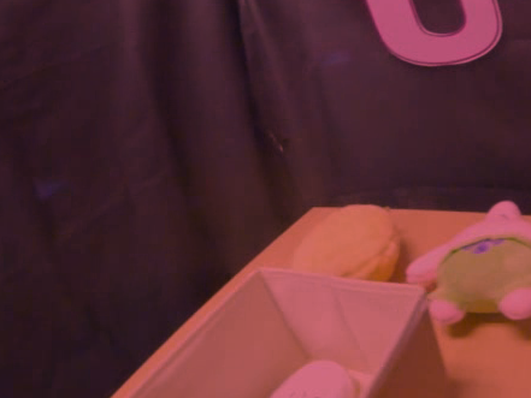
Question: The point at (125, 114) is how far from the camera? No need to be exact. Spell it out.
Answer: Eight hundred seventy-three millimetres.

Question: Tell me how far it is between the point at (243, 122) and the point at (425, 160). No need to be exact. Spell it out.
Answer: Four hundred seventy-two millimetres.

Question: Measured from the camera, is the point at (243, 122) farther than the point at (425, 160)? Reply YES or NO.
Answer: YES.

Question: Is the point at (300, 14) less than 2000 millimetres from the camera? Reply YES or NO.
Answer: YES.

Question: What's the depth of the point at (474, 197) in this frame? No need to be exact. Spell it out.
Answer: Seven hundred sixty-eight millimetres.

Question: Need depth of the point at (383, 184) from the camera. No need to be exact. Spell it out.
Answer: Nine hundred twenty-six millimetres.

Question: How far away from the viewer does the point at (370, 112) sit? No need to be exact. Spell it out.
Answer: Eight hundred seventy-two millimetres.

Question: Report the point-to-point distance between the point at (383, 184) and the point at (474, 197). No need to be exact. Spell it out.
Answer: Two hundred thirty millimetres.

